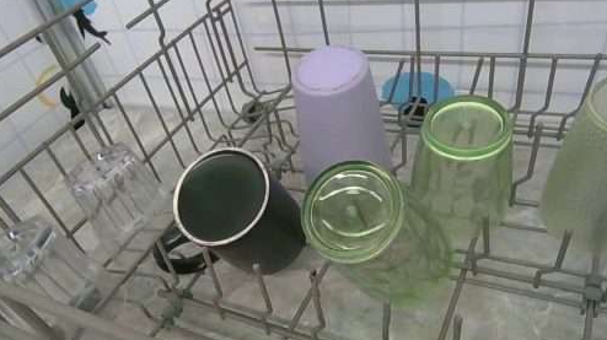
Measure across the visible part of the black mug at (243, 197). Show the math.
True span ≈ 8.1 cm
Edges: (227, 260), (254, 156)
Apparent span = √((254 − 227)² + (260 − 156)²) = 107 px
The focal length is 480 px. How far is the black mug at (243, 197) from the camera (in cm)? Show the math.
Distance from the camera = focal length × true span ÷ apparent span = 480 × 8.1 ÷ 107 = 36.3 cm
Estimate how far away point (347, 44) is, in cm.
59.3
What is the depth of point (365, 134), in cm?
38.5
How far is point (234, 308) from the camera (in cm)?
44.0
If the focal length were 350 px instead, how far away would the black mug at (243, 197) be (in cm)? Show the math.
Distance from the camera = focal length × true span ÷ apparent span = 350 × 8.1 ÷ 107 = 26.5 cm
